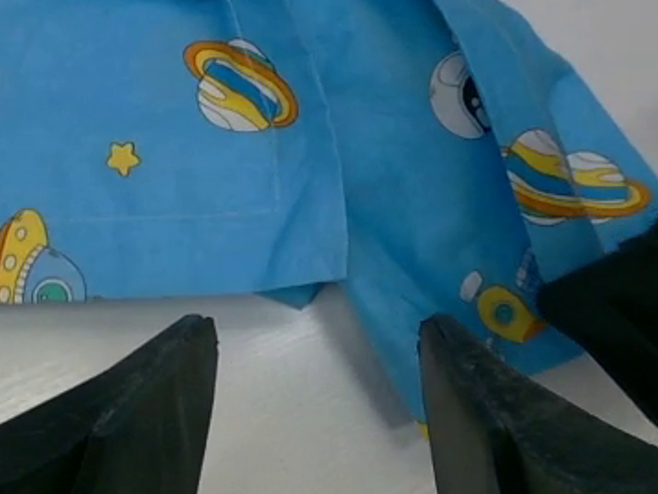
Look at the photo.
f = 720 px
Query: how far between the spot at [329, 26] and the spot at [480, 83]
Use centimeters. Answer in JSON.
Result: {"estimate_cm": 6.7}
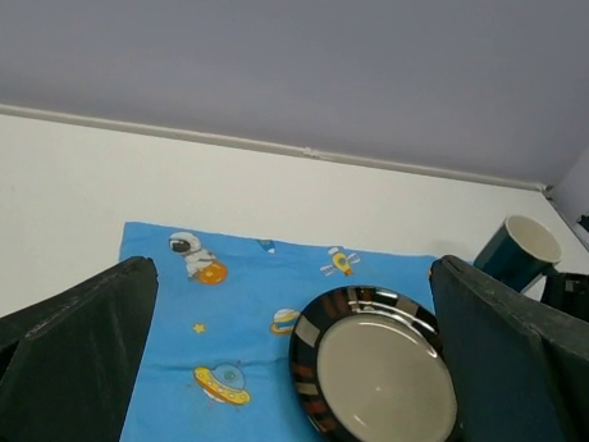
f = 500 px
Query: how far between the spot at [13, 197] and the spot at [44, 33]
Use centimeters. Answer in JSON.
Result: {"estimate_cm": 20.7}
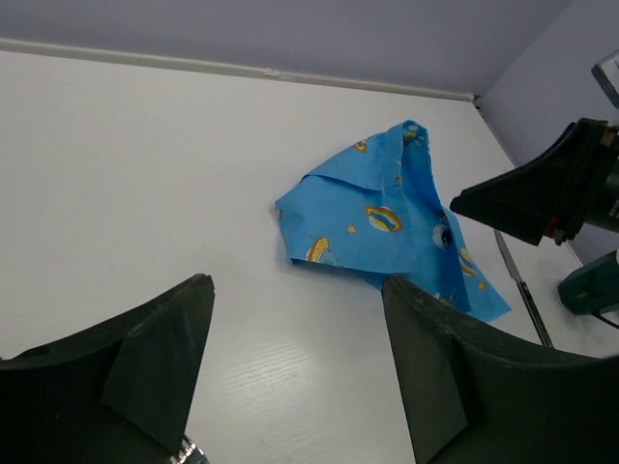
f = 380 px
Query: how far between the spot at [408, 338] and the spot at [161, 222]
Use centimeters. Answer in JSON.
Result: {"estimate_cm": 36.7}
